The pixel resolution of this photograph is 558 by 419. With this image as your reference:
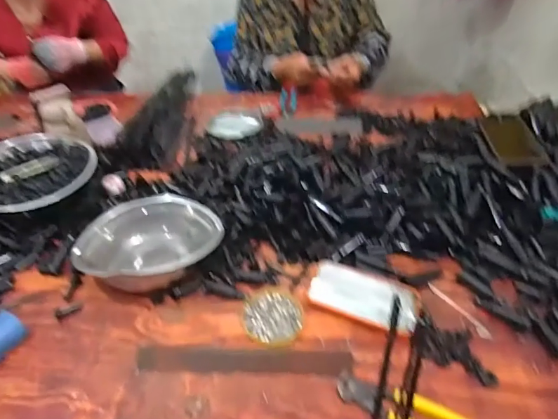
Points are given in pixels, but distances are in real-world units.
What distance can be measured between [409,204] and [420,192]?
0.034 meters

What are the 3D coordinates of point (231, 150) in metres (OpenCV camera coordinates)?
(-0.107, -0.131, 0.883)

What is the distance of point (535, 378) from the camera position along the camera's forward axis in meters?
0.493

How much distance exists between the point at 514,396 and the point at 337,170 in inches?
18.77

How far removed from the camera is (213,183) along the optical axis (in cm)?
75.0

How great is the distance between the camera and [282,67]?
1167 millimetres

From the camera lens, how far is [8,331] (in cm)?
52.2

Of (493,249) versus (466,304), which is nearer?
(466,304)

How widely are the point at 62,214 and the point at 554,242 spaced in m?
0.798

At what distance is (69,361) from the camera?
506mm

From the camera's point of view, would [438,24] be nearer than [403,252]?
No

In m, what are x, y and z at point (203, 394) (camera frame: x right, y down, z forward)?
(-0.091, 0.221, 0.475)

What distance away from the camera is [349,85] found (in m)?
1.094

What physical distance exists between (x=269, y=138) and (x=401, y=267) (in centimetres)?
44.3

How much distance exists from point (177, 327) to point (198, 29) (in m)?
1.748

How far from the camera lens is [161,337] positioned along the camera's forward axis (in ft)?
1.740

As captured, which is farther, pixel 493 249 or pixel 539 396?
pixel 493 249

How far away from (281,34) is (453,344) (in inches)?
41.18

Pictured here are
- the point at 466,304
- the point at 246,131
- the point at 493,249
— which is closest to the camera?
the point at 466,304

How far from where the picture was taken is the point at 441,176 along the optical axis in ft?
2.463

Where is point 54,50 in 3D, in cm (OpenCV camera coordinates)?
(-67.2, -47.5, 115.2)

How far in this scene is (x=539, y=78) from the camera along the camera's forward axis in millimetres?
1179

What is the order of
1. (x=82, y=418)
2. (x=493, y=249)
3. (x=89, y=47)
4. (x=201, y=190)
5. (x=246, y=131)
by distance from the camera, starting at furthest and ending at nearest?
(x=89, y=47), (x=246, y=131), (x=201, y=190), (x=493, y=249), (x=82, y=418)
